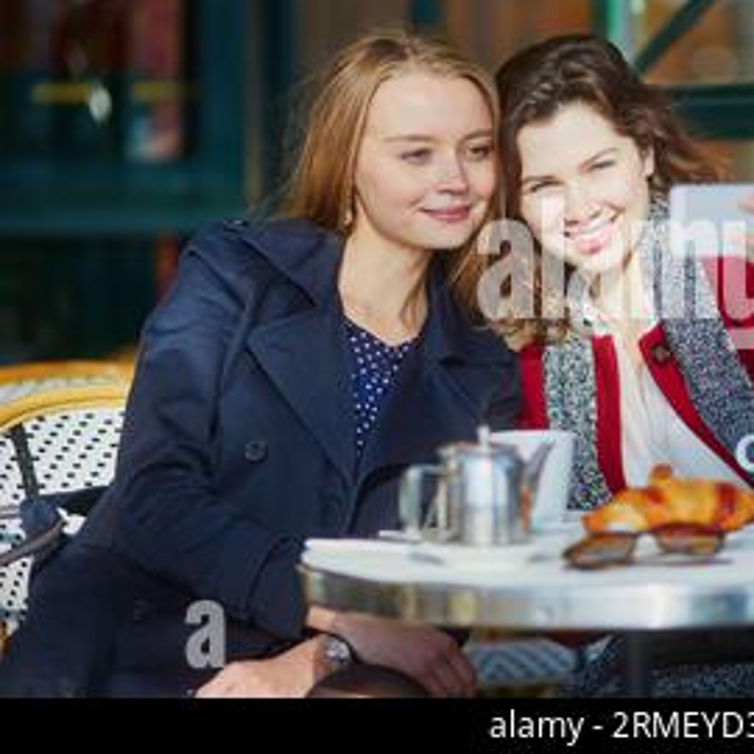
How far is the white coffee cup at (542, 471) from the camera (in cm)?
491.0
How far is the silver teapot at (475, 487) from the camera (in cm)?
454.7
